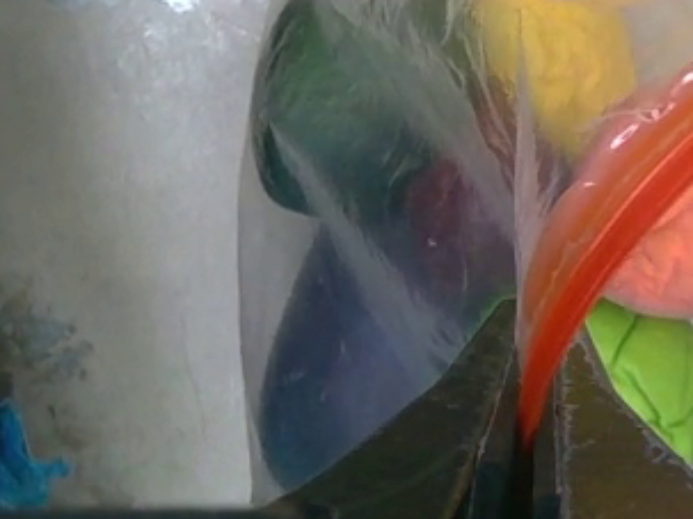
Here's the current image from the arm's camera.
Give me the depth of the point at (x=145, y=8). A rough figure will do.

35 cm

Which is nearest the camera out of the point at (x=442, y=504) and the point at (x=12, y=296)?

the point at (x=442, y=504)

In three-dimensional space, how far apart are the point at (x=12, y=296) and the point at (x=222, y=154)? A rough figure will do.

9 cm

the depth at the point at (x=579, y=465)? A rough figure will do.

8 cm

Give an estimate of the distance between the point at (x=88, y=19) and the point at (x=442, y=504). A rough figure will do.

30 cm

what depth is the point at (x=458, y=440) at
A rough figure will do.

9 cm

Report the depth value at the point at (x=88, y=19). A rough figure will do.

35 cm

